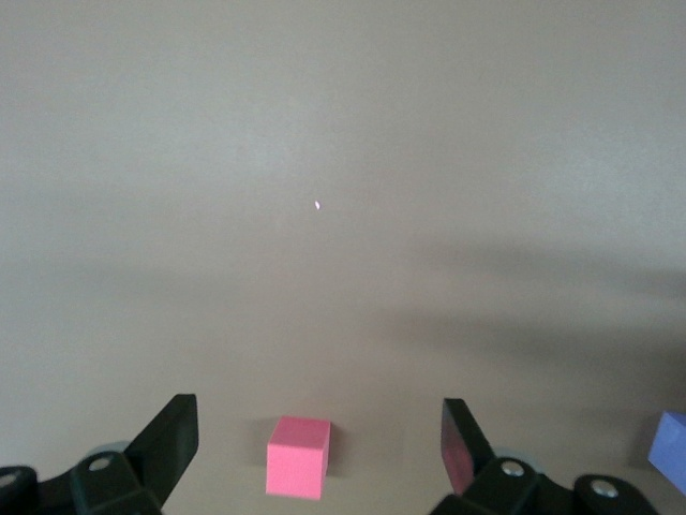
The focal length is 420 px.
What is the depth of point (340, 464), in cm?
50.2
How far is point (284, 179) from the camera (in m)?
0.45
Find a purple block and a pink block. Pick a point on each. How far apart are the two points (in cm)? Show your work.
Purple block: pixel (668, 453), depth ≈ 44.3 cm
Pink block: pixel (298, 442), depth ≈ 44.9 cm
Gap in the image plane ≈ 39.8 cm
Depth gap = 44.9 − 44.3 = 0.6 cm
Straight-line distance = √(gap in the image plane² + depth gap²) = √(39.8² + 0.6²) = 39.8 cm
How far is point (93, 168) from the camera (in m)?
0.46
